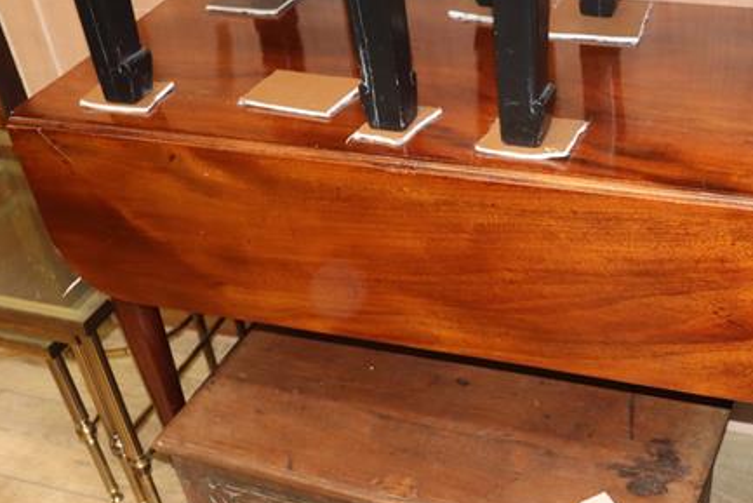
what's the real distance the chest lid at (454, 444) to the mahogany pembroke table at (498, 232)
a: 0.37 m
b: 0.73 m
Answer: a
